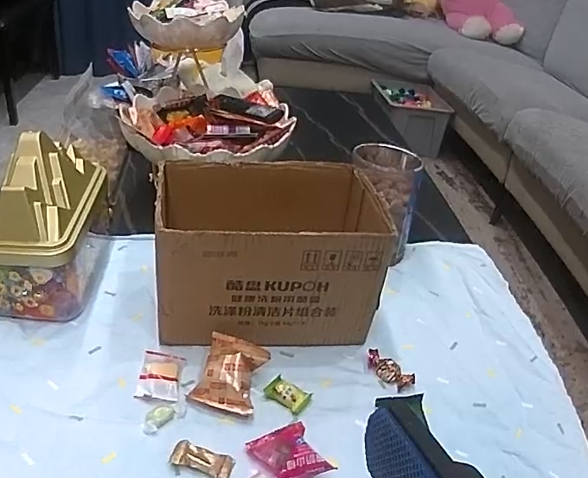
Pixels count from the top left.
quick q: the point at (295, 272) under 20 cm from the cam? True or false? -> False
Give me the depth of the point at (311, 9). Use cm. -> About 223.1 cm from the camera.
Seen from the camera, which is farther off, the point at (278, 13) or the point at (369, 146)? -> The more distant is the point at (278, 13).
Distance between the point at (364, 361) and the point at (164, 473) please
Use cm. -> Close to 25.3 cm.
